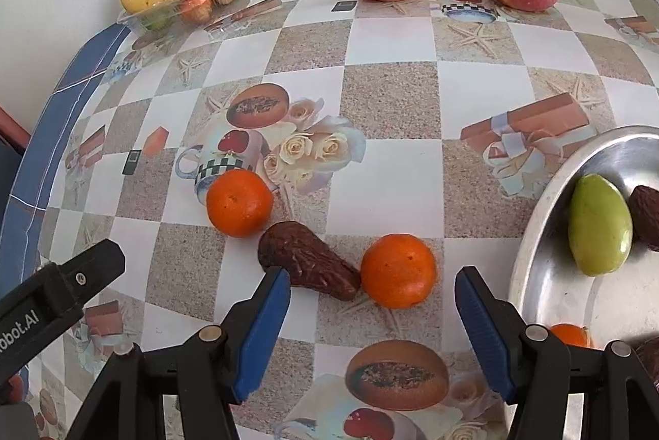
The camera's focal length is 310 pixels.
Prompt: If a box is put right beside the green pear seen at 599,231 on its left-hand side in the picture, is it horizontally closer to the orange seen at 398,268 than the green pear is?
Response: Yes

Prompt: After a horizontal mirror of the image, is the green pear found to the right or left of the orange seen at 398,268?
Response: Left

